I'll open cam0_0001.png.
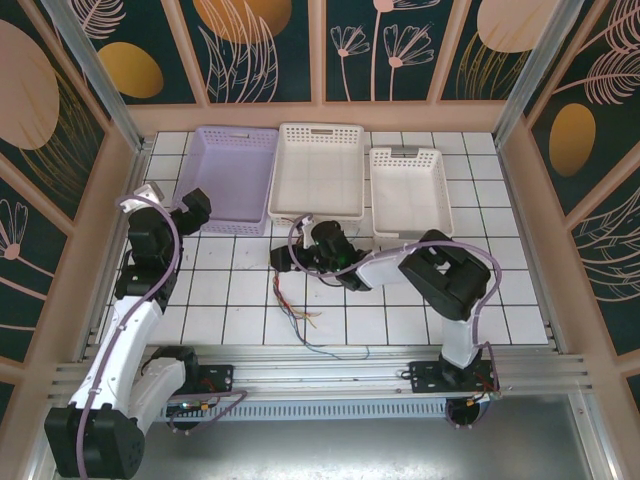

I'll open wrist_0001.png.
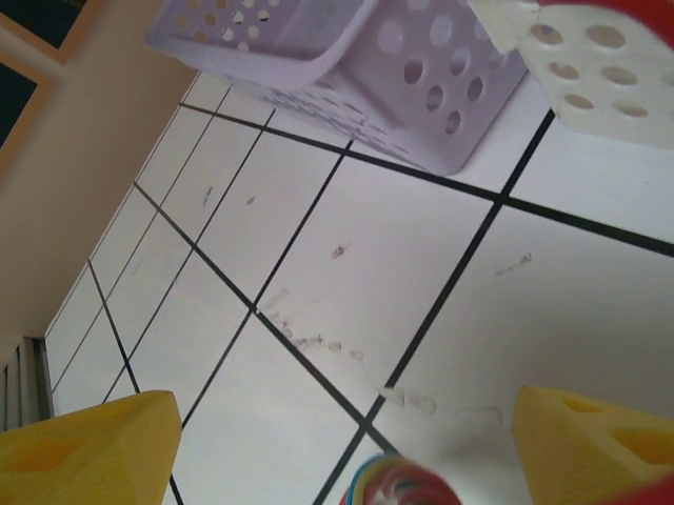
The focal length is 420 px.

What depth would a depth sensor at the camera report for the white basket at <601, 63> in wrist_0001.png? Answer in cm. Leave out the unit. 10.0
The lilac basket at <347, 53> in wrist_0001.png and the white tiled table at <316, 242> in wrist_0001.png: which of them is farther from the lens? white tiled table
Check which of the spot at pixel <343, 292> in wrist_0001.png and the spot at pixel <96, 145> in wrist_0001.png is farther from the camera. spot at pixel <96, 145> in wrist_0001.png
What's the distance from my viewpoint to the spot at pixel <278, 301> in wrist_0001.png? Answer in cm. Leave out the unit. 21.9
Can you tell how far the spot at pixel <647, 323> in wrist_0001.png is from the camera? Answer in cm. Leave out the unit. 11.3
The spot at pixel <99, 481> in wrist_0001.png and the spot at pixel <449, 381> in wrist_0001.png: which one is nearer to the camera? spot at pixel <99, 481> in wrist_0001.png
